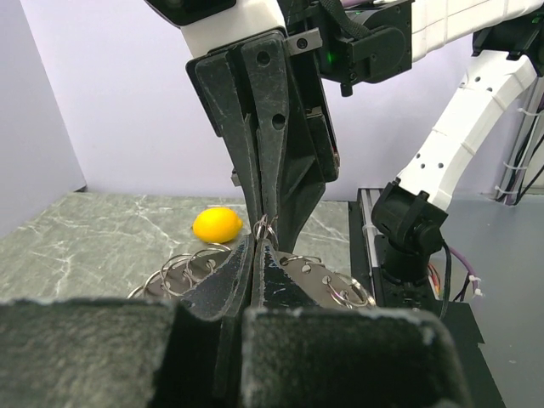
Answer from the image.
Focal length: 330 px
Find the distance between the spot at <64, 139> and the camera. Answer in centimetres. Roughly 81.5 cm from the viewpoint.
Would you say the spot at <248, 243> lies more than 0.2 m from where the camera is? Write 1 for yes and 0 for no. 0
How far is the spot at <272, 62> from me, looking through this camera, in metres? The depth is 0.171 m.
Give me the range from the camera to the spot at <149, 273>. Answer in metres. 0.561 m from the camera.
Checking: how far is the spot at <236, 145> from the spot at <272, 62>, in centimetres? Estimated: 4.7 cm.
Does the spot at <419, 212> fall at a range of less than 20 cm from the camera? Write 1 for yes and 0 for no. 0
